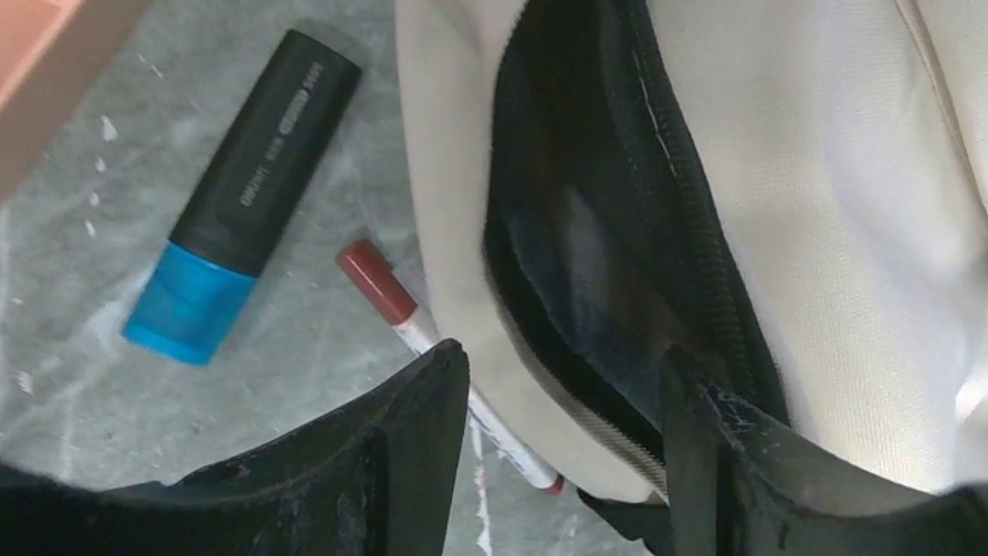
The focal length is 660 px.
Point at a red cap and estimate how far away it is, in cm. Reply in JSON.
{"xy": [359, 258], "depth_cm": 21.9}
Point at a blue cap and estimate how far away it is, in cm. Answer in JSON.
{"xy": [197, 292], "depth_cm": 19.6}
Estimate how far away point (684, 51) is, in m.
0.143
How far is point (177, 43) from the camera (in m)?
0.195
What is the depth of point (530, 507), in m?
0.267
